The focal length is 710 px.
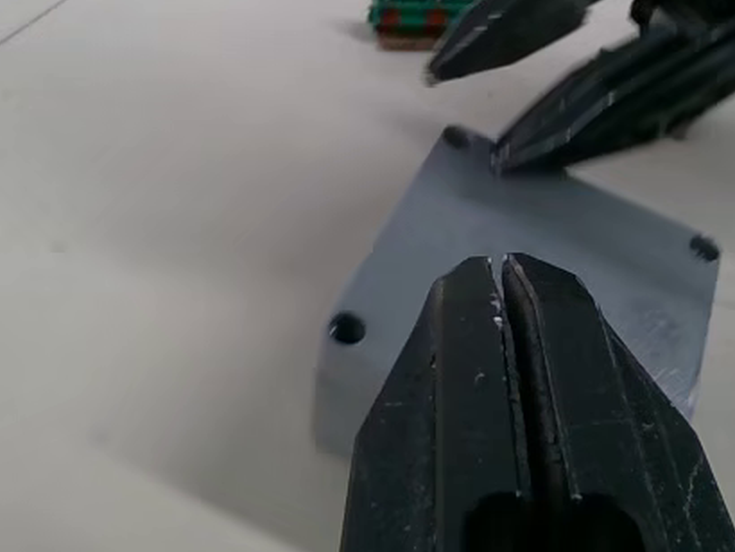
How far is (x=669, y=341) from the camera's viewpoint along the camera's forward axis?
0.145 metres

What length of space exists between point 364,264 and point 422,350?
0.074m

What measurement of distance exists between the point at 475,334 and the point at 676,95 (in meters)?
0.114

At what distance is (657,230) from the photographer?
163 mm

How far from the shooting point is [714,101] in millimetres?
162

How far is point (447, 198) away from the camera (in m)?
0.162

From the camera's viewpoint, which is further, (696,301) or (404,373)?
(696,301)

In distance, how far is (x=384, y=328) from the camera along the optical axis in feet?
0.473

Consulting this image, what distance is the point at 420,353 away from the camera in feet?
0.238

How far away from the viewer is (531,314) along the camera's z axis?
7.3 cm

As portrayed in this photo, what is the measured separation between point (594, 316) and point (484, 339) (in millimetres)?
12

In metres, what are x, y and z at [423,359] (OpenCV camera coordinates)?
(0.006, 0.008, 0.072)

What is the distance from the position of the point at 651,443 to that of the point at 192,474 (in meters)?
0.138

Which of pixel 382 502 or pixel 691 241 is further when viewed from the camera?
pixel 691 241

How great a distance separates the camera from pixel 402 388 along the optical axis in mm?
70

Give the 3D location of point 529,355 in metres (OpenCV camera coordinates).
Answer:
(0.016, 0.008, 0.070)

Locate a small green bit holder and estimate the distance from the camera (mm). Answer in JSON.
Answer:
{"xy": [422, 13], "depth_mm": 271}
